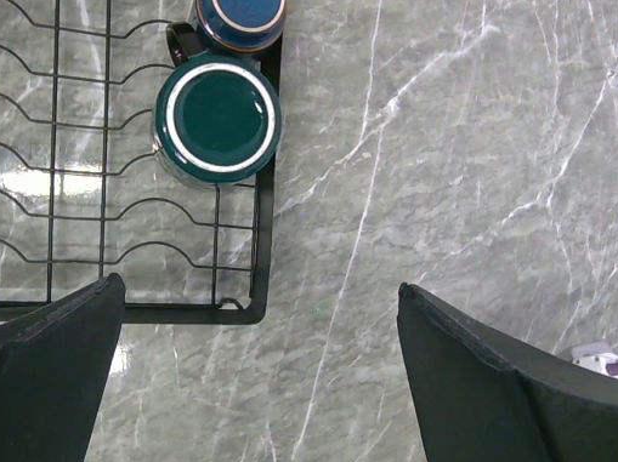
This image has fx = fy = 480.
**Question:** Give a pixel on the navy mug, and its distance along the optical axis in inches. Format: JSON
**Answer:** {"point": [239, 1], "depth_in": 12}

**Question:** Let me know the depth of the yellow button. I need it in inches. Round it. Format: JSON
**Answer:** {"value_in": null}

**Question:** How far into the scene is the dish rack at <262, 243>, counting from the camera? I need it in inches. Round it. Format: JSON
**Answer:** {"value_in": 15}

